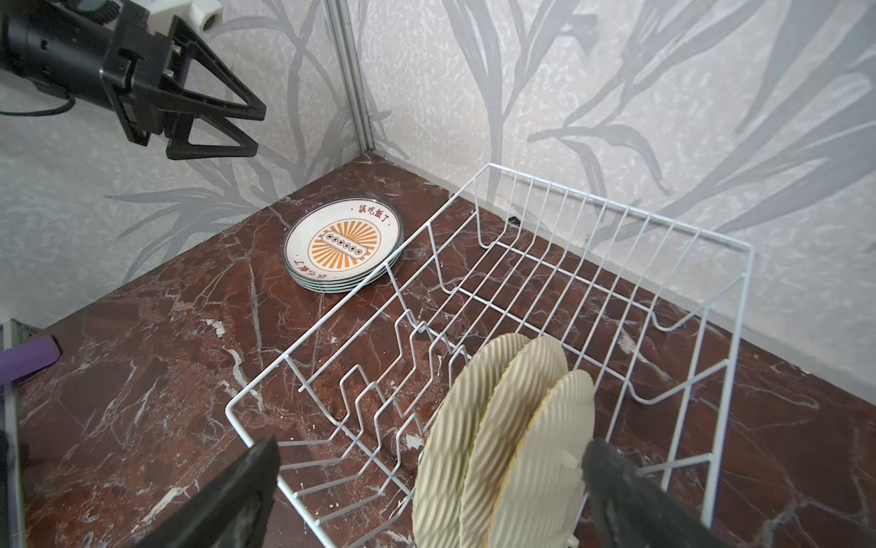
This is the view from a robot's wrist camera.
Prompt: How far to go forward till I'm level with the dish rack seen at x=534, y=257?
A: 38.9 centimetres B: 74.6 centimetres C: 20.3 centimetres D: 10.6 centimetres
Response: A

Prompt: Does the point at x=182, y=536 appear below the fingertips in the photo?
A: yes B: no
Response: A

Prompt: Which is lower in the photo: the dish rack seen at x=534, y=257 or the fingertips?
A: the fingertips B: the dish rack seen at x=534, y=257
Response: A

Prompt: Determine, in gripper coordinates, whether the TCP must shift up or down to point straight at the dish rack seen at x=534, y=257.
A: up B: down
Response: B

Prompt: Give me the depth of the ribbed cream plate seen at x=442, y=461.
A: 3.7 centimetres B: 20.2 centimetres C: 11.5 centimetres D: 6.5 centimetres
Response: B

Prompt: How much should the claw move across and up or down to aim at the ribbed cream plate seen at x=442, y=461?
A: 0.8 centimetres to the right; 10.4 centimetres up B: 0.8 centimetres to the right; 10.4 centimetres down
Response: B

